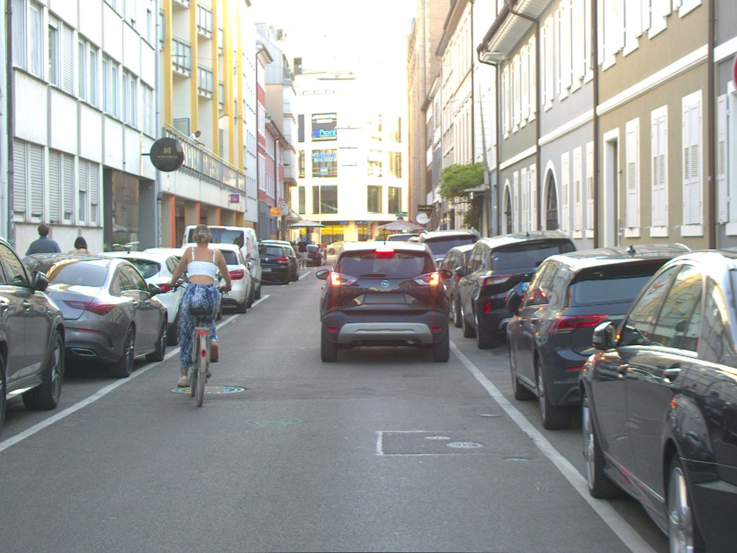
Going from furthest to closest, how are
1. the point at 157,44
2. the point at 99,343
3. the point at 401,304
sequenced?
the point at 157,44, the point at 401,304, the point at 99,343

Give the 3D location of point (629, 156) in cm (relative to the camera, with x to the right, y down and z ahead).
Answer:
(549, -249, 3317)

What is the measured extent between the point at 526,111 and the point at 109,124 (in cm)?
1939

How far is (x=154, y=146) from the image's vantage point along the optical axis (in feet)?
150

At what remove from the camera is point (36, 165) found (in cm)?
3007

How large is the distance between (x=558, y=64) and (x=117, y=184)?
498 inches

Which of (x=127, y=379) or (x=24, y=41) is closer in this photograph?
(x=127, y=379)

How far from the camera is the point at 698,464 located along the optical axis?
600cm

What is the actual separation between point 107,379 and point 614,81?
1795 cm

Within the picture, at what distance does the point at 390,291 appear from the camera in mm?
20234

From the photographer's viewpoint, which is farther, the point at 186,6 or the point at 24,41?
the point at 186,6

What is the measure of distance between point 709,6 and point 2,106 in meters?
12.0

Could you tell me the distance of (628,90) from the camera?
31.9 meters

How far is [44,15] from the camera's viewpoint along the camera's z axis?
30479 mm

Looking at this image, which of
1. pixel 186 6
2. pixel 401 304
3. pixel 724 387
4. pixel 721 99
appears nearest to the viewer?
pixel 724 387

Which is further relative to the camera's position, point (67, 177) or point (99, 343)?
point (67, 177)

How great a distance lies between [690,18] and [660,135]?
3372 mm

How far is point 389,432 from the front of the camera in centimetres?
1327

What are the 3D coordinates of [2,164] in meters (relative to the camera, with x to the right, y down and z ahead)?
(-6.39, -1.94, 27.56)

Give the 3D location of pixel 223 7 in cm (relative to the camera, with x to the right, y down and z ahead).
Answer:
(-671, -1238, 7302)

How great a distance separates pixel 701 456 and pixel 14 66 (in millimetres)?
24159

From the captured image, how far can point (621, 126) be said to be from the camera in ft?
109

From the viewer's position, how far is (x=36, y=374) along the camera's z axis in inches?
537
